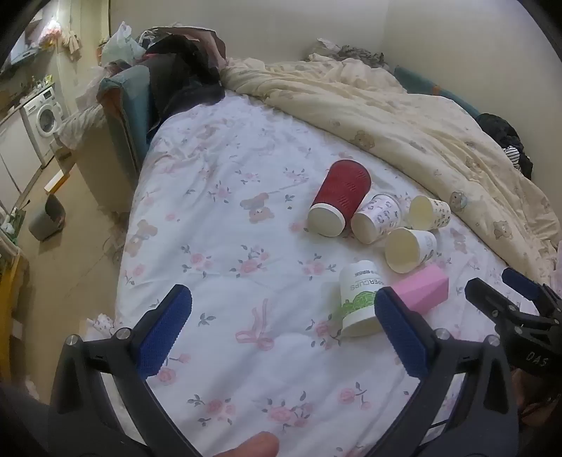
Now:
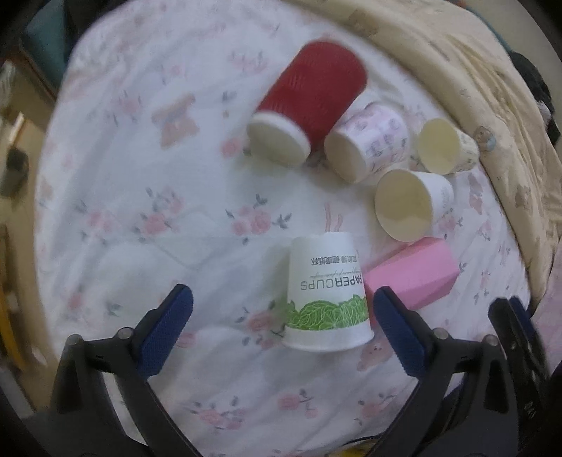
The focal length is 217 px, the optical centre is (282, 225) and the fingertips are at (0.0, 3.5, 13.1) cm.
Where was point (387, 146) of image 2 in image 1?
[386, 216]
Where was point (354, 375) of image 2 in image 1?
[395, 369]
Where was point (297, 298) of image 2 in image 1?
[349, 296]
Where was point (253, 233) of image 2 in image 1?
[315, 274]
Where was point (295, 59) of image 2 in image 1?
[329, 174]
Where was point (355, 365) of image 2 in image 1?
[393, 360]
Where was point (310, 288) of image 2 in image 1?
[356, 287]
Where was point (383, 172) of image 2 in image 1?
[387, 234]
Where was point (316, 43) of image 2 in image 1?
[340, 163]
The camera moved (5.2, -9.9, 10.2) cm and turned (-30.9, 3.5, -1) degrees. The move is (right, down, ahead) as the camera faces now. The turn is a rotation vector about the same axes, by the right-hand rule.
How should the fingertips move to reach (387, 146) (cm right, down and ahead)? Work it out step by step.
Same point in image 1: (386, 216)
Lens distortion: too large to triangulate
Estimated depth: about 16.3 cm
Right of the camera: about 9.1 cm
Down from the camera: about -6.9 cm
Offset = (right, down, depth) - fingertips = (9.1, -6.9, 16.3) - (0.0, 3.5, 13.1) = (9.1, -10.4, 3.2) cm
Would closing now pinch that exact spot? no
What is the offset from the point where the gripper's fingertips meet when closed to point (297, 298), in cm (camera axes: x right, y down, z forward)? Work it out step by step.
Same point in image 1: (349, 296)
Lens distortion: small
Corrected for the turn = (349, 296) rotated by (30.9, -3.5, 1) degrees = (333, 177)
Parallax in y = 177 - 298 = -121 px
Pixels from centre = 177 - 225 = -48 px
Depth = (focal length * move down - pixels from centre * move ahead) / parallax = (217 * (-9.9) - (-48) * 10.2) / (-121) = (-2148.3 - (-489.6)) / (-121) = -1658.7 / (-121) = 13.7 cm
Right of the camera: about 1.0 cm
Down from the camera: about 4.8 cm
Offset = (right, down, depth) - fingertips = (1.0, 4.8, 13.7) - (0.0, 3.5, 13.1) = (1.0, 1.3, 0.6) cm
Would closing now pinch that exact spot? maybe
